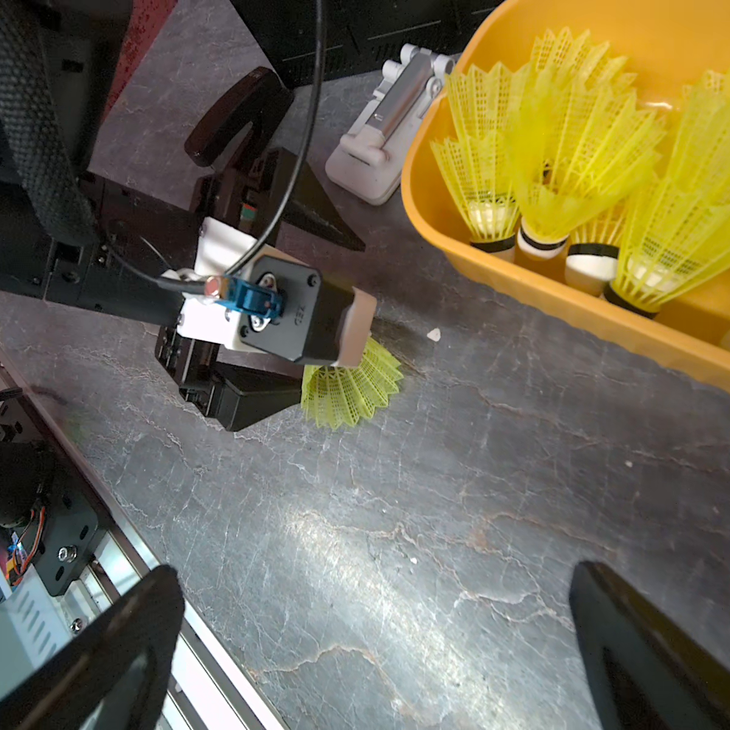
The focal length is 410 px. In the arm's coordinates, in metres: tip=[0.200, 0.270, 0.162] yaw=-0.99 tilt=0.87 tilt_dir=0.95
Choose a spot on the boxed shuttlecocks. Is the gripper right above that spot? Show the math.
Boxed shuttlecocks: pixel (574, 145)
Spot straight below the gripper: (482, 543)
Gap right in the image: about 0.068 m
Gap up in the image: about 0.178 m
Image right, in the arm's axes = (cos(yaw), sin(yaw)) = (cos(-0.99), sin(-0.99)) = (0.549, -0.836)
Image up, in the arm's axes = (-sin(yaw), cos(yaw)) = (0.836, 0.549)
Move = gap right * image right + gap up * image up = 0.068 * (0.549, -0.836) + 0.178 * (0.836, 0.549) = (0.186, 0.041) m
Target = tip + move = (0.200, 0.270) + (0.186, 0.041) = (0.386, 0.311) m
Distance to move = sqrt(0.186^2 + 0.041^2) = 0.190 m
Lined up (within 0.02 m)? 0.190 >= 0.02, so no
